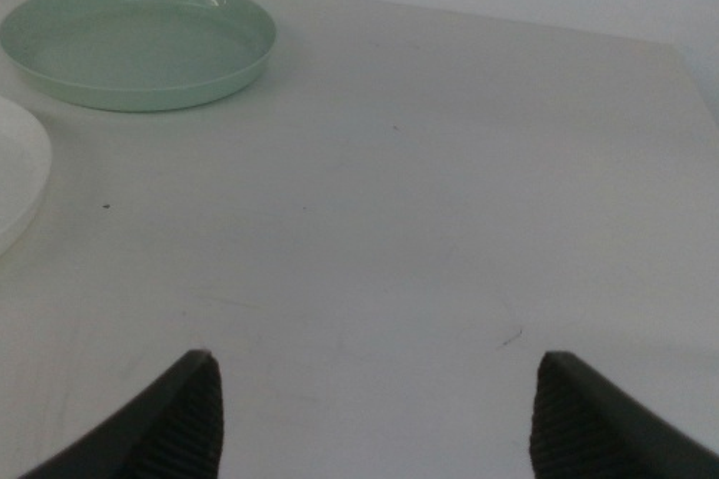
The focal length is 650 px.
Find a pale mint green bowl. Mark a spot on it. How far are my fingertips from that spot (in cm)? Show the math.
Where the fingertips would meet: pixel (385, 392), depth ≈ 11.9 cm
Pale mint green bowl: pixel (122, 43), depth ≈ 47.8 cm
Forward = object depth − fingertip depth = 47.8 − 11.9 = 35.9 cm
Right of the fingertips ≈ -17.4 cm
Down from the fingertips ≈ -16.1 cm
Straight-line distance = √(forward² + right² + down²) = √(35.9² + (-17.4)² + (-16.1)²) = 43.0 cm
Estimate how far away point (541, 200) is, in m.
0.378
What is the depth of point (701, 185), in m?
0.407
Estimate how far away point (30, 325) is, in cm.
27.3
